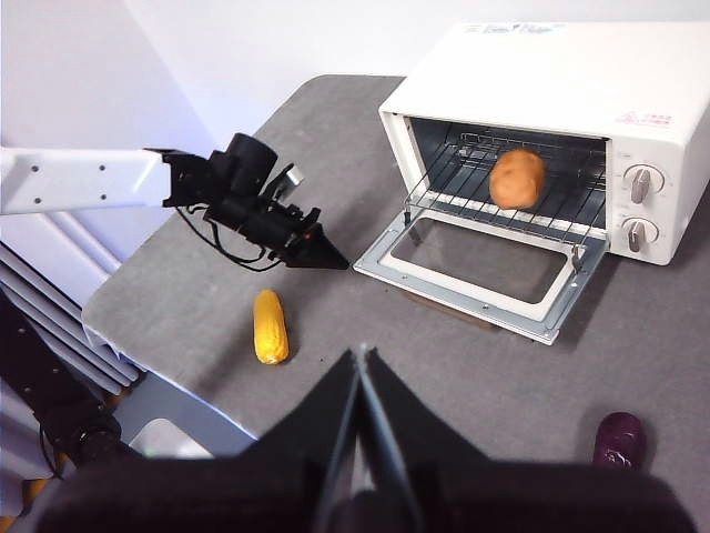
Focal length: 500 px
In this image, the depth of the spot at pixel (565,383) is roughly 555 millimeters.
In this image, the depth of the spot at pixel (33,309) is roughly 1491 millimeters.
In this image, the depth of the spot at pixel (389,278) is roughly 673 millimeters.
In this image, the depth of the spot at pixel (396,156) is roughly 724 millimeters.
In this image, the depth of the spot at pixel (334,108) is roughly 1111 millimeters.
